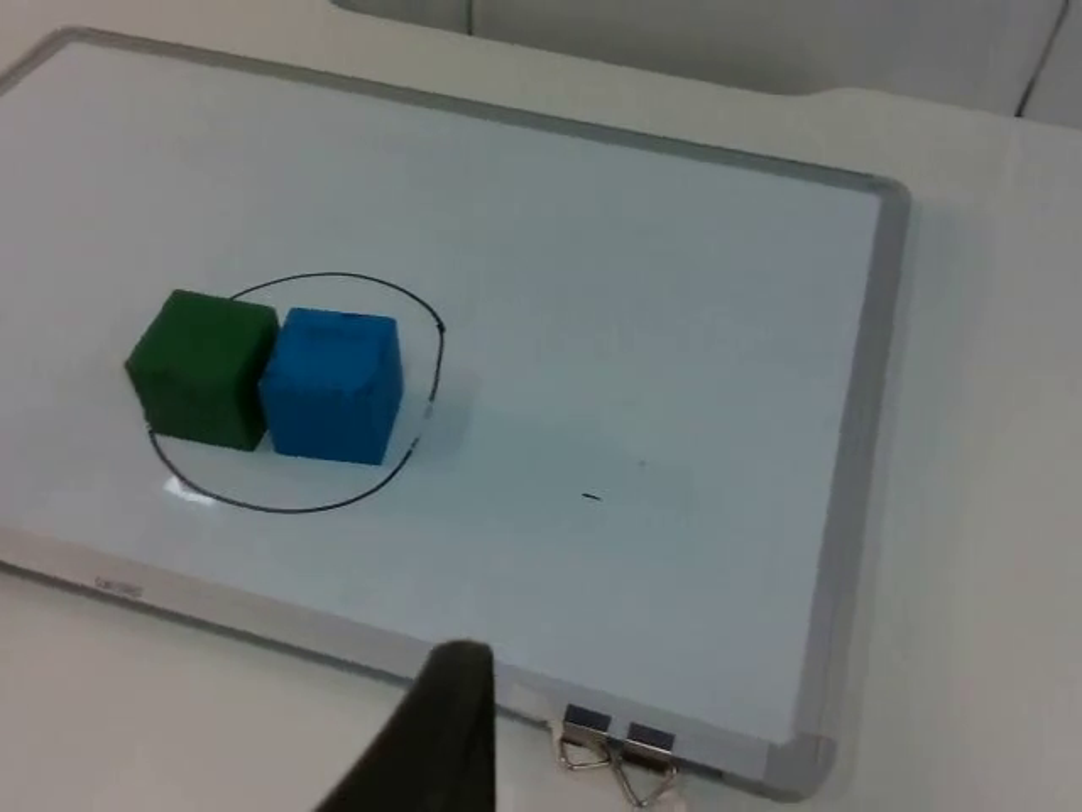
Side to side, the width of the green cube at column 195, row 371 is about 56 millimeters.
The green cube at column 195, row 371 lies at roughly 452 millimeters from the camera.
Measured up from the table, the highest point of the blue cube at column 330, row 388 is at 59 millimeters.
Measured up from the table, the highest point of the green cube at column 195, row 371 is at 57 millimeters.
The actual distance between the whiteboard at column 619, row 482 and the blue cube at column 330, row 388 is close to 139 millimeters.
